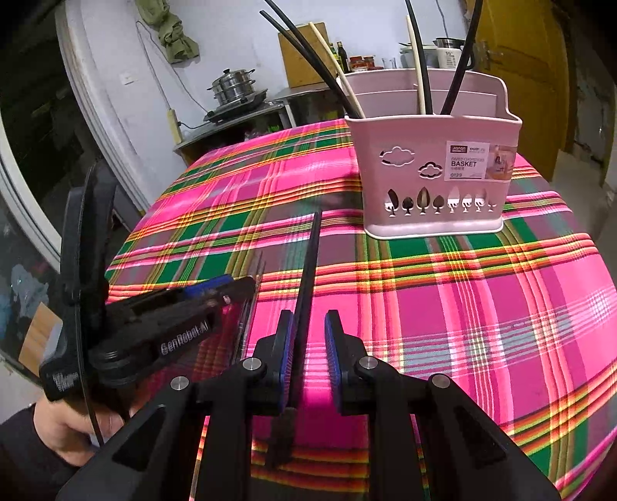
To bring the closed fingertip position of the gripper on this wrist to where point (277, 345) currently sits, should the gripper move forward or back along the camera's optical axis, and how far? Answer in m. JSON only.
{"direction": "back", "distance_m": 0.036}

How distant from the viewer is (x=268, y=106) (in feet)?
3.456

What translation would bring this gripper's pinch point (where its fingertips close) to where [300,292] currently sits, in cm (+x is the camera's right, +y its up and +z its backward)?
(-0.7, 0.9, -6.4)

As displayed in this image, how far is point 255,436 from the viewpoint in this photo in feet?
0.399

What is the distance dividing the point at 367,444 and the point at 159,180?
4.890ft

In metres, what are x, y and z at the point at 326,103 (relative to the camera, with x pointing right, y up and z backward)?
(0.120, 0.972, -1.255)

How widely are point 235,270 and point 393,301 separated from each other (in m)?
0.155

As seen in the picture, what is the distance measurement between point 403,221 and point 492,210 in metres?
0.091

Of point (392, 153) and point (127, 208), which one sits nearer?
point (392, 153)

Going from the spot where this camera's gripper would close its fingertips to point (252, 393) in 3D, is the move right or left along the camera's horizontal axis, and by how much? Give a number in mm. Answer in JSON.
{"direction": "left", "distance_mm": 19}

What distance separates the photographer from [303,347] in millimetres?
160

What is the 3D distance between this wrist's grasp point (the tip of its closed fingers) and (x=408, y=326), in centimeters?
7.2

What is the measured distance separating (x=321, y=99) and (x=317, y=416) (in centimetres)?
156.0

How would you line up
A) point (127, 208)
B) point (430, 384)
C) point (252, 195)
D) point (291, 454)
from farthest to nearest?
point (127, 208) > point (252, 195) > point (291, 454) > point (430, 384)

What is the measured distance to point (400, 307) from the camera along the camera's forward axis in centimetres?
16.0

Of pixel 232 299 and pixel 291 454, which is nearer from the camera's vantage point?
pixel 291 454

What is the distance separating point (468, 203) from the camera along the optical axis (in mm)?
167

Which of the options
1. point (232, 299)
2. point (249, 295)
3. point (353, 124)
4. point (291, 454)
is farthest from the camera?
point (249, 295)

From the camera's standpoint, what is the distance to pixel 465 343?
126 millimetres

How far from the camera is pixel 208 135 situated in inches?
45.85

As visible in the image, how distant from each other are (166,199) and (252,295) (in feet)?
1.354

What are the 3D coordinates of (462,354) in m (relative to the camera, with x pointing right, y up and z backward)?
(0.102, -0.063, -0.122)

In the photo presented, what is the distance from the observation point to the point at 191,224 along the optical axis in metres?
0.335

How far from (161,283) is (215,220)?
11.8 cm

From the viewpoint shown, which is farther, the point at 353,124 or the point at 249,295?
the point at 249,295

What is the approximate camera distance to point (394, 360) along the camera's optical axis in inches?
5.36

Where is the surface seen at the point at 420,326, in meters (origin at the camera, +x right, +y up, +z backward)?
(0.078, -0.046, -0.146)
